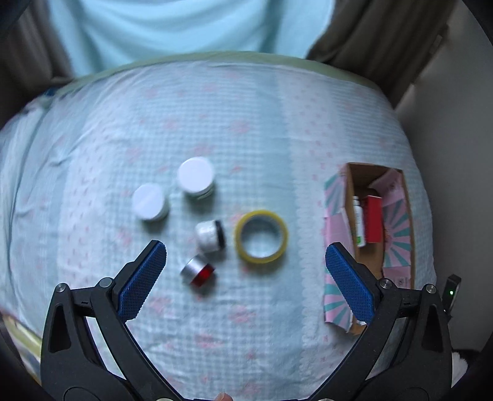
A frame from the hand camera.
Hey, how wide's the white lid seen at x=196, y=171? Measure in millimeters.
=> 68 mm.
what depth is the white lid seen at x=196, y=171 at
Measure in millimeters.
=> 333 mm.
